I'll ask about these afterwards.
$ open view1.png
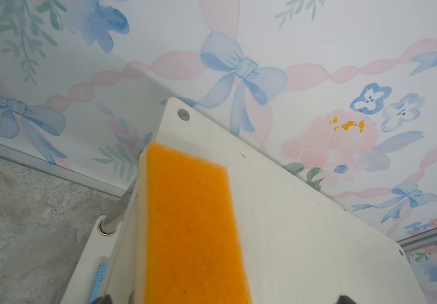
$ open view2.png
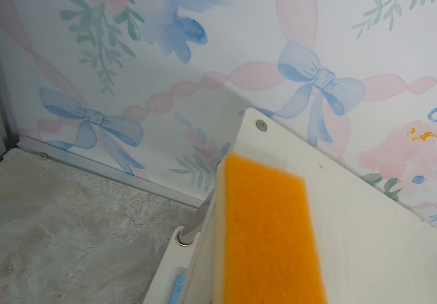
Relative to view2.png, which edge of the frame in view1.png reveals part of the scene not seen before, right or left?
Right
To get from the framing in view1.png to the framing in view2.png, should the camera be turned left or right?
Left
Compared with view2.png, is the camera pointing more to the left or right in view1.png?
Right
